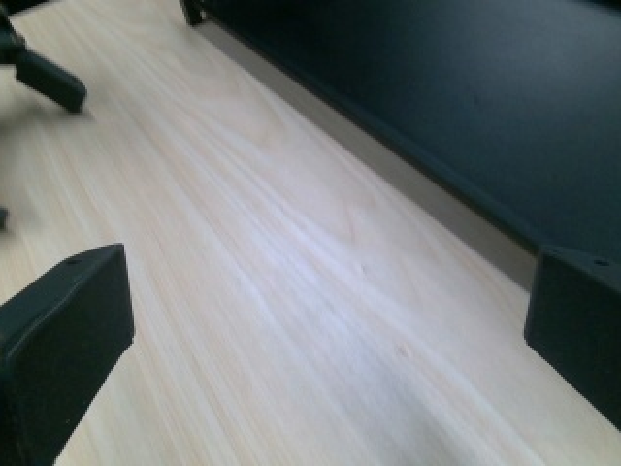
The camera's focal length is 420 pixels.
### Where along the depth axis is pixel x=443, y=98, counting from the camera, in cm? Answer in a sentence.
It's about 23.2 cm away.

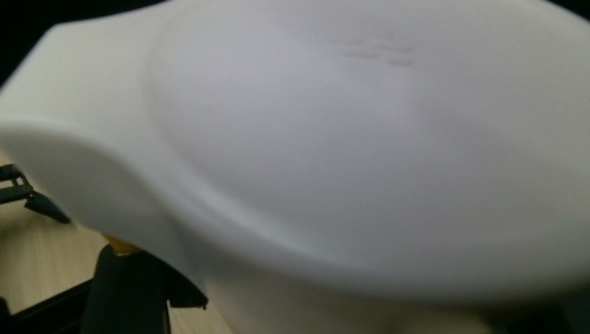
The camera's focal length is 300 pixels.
### Where along the depth axis is pixel x=80, y=230, counting from the camera, in cm? Answer in a sentence.
It's about 29.3 cm away.

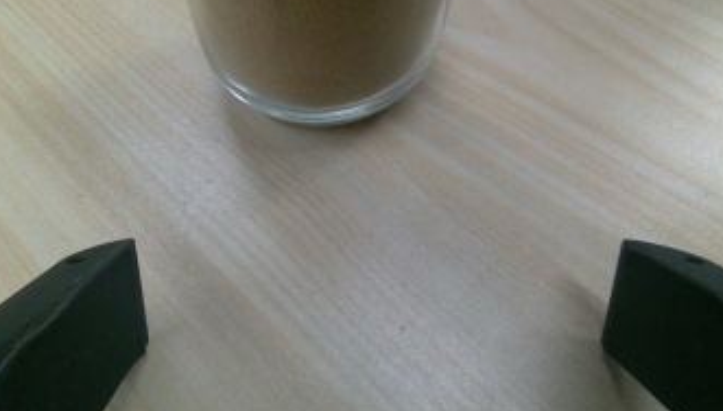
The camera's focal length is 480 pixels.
### Where along the depth axis is pixel x=57, y=390, counting from the camera, in cm? Answer in a sentence.
It's about 6.5 cm away.

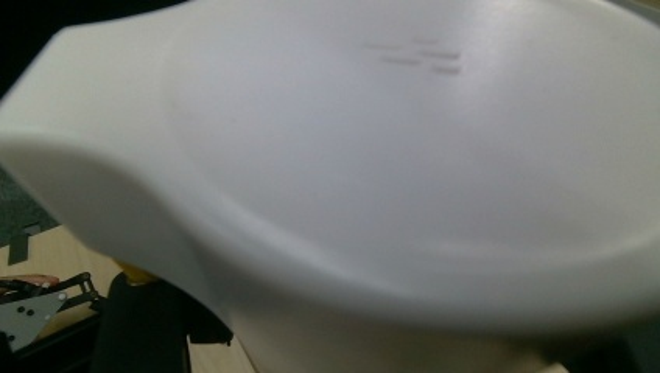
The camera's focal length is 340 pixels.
### Where along the depth axis is pixel x=30, y=258, counting from the camera, in cm? Answer in a sentence.
It's about 43.6 cm away.

